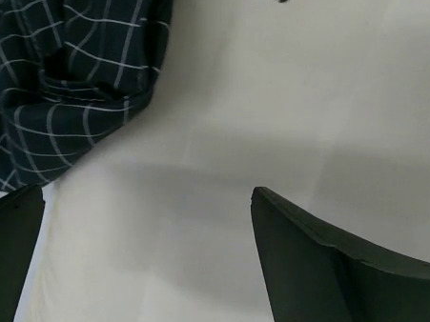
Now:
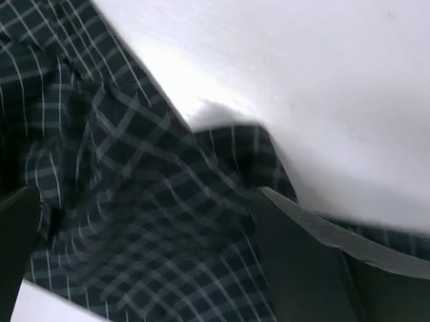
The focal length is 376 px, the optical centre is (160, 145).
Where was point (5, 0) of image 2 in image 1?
out of view
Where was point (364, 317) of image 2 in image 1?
on the gripper
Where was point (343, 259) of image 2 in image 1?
on the gripper
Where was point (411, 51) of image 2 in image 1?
out of view
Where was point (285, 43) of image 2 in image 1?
out of view
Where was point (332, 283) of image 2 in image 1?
on the gripper
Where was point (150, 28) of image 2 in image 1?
out of view
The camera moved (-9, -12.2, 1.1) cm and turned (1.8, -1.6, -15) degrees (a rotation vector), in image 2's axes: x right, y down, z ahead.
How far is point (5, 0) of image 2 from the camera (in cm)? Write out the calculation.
In image 1: out of view, so can't triangulate
Depth: about 30.5 cm
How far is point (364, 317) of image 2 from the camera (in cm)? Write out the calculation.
In image 1: it moves with the camera, so can't triangulate
Depth: about 6.9 cm
